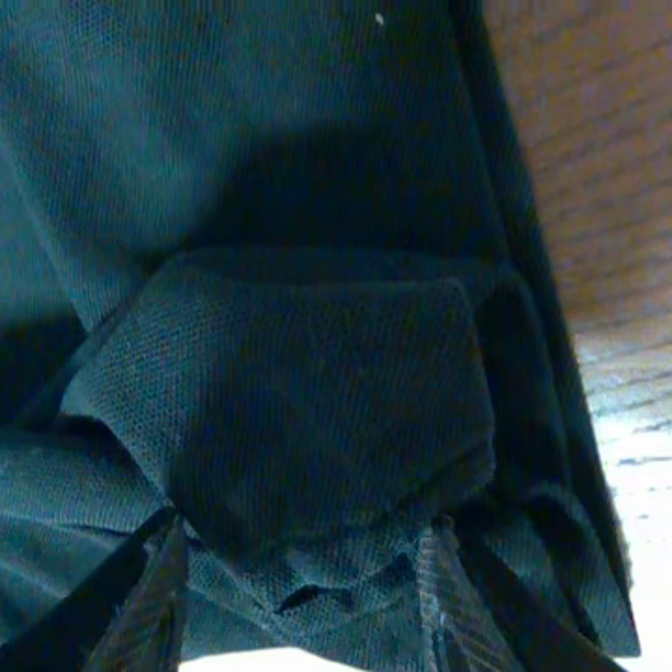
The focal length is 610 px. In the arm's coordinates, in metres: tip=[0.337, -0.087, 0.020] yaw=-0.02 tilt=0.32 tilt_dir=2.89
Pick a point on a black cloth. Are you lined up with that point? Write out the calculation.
Black cloth: at (221, 170)
Going straight down, the gripper lands at: (302, 555)
Offset right in the image ≈ -0.024 m
Offset up in the image ≈ 0.055 m
Image right, in the arm's axes = (cos(yaw), sin(yaw)) = (cos(-0.02), sin(-0.02)) = (1.000, -0.020)
Image up, in the arm's axes = (-sin(yaw), cos(yaw)) = (0.020, 1.000)
Move = offset right * image right + offset up * image up = -0.024 * (1.000, -0.020) + 0.055 * (0.020, 1.000) = (-0.023, 0.055) m
Target = tip + move = (0.337, -0.087) + (-0.023, 0.055) = (0.314, -0.032) m
Distance to move = sqrt((-0.023)^2 + 0.055^2) = 0.060 m
Lined up (within 0.02 m)? 0.060 >= 0.02, so no
